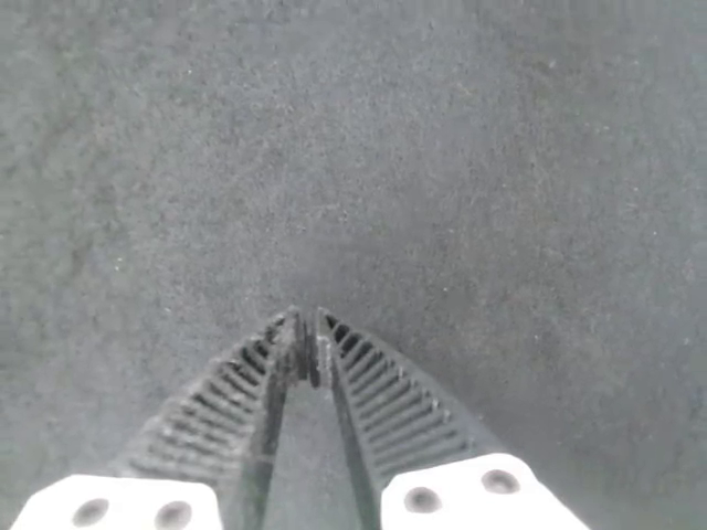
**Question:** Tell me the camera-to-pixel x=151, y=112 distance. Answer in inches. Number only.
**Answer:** 5.5

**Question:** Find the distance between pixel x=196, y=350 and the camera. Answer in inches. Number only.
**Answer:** 5.6

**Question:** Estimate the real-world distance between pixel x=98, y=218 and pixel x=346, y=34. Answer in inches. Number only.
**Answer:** 3.5

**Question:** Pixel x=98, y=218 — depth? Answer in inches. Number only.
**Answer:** 5.5

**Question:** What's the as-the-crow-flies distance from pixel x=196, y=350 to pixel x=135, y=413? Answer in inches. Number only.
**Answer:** 0.9

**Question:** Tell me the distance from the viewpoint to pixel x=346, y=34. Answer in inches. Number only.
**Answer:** 5.9

